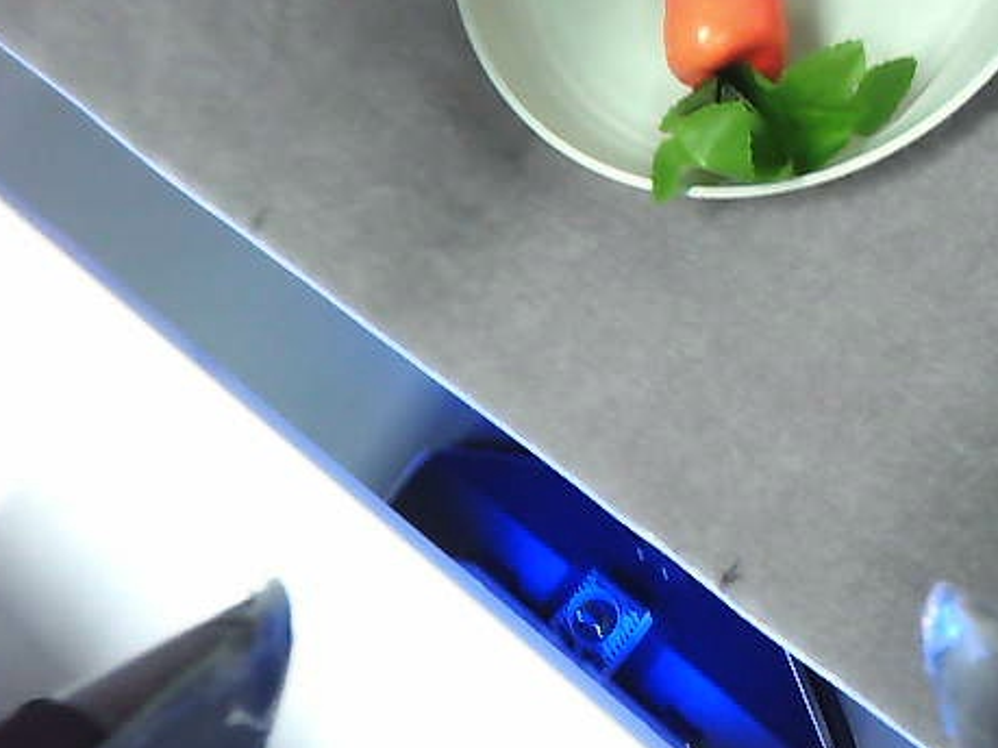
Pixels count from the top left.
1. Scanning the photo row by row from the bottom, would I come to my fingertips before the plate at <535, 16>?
Yes.
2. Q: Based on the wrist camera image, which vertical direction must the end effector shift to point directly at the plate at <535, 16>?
Up.
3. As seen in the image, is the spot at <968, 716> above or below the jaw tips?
Below.
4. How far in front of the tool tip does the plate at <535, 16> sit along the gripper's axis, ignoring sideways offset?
About 269 millimeters.
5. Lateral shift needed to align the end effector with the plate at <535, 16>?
Left 28 millimeters.
